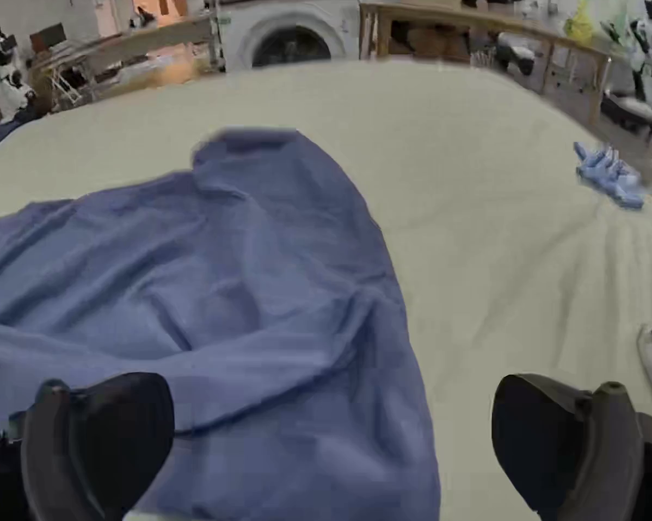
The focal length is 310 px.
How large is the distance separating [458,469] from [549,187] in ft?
1.206

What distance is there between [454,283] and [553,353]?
4.07 inches

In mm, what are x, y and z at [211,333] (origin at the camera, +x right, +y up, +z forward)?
(-78, -51, 202)

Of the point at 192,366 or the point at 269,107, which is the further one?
the point at 269,107

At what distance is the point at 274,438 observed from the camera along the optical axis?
159 mm

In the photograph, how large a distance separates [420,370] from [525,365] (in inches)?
3.31

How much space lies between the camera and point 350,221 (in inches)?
10.77

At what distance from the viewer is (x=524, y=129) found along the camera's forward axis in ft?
1.531

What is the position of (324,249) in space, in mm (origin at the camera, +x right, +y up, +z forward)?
(-1, 9, 254)

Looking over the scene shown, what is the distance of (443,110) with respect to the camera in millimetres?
511

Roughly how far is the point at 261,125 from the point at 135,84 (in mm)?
1549

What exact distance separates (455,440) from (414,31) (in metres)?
1.945

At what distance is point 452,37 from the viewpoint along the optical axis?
4.435ft

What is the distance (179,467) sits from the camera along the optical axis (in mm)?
144

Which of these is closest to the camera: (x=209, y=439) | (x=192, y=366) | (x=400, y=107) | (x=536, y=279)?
(x=209, y=439)

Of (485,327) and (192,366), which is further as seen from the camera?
(485,327)

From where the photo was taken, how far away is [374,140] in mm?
418

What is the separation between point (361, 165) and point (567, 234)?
26.4 cm

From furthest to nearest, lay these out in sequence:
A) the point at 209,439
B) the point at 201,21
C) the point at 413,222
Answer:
the point at 201,21 → the point at 413,222 → the point at 209,439

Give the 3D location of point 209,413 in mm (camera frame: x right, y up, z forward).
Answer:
(-69, -92, 164)

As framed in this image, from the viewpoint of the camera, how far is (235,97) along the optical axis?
22.96 inches

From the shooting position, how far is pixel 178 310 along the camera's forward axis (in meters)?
0.211
